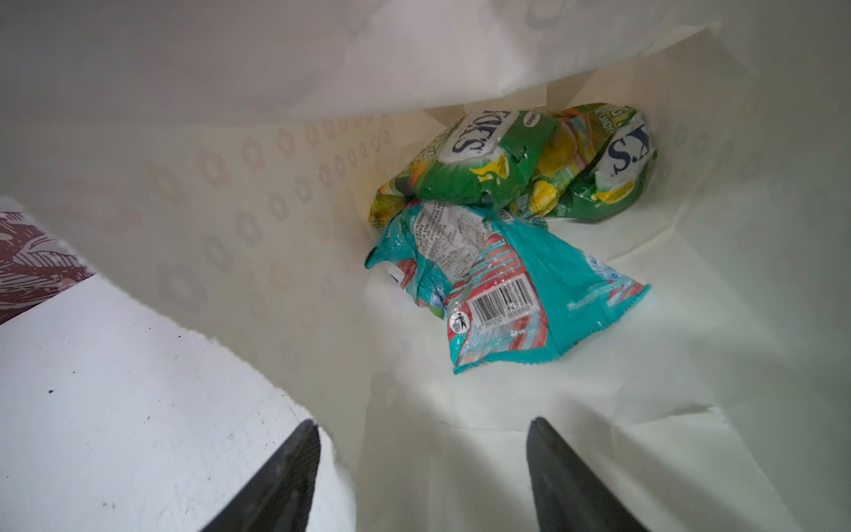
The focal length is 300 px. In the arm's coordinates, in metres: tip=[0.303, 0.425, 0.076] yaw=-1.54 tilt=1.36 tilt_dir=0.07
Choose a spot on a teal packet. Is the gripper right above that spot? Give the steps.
Teal packet: pixel (521, 294)
Where the gripper would land: (452, 500)
Offset right in the image ≈ 0.047 m
Offset up in the image ≈ 0.068 m
Image right, in the arm's axes = (cos(yaw), sin(yaw)) = (cos(-1.54), sin(-1.54)) = (0.031, -1.000)
Image up, in the arm's axes = (-sin(yaw), cos(yaw)) = (1.000, 0.031)
Move = offset right · image right + offset up · image up = 0.047 · (0.031, -1.000) + 0.068 · (1.000, 0.031) = (0.069, -0.045) m
Goal = tip + move = (0.303, 0.425) + (0.069, -0.045) = (0.372, 0.380) m
Distance to move = √(0.069² + (-0.045)²) = 0.082 m
Lined up (within 0.02 m)? 0.082 ≥ 0.02, so no
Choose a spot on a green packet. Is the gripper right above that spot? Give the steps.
Green packet: pixel (474, 167)
Where the gripper would land: (452, 500)
Offset right in the image ≈ 0.034 m
Offset up in the image ≈ 0.123 m
Image right, in the arm's axes = (cos(yaw), sin(yaw)) = (cos(-1.54), sin(-1.54)) = (0.031, -1.000)
Image up, in the arm's axes = (-sin(yaw), cos(yaw)) = (1.000, 0.031)
Move = offset right · image right + offset up · image up = 0.034 · (0.031, -1.000) + 0.123 · (1.000, 0.031) = (0.124, -0.030) m
Goal = tip + move = (0.303, 0.425) + (0.124, -0.030) = (0.427, 0.395) m
Distance to move = √(0.124² + (-0.030)²) = 0.128 m
Lined up (within 0.02 m)? 0.128 ≥ 0.02, so no
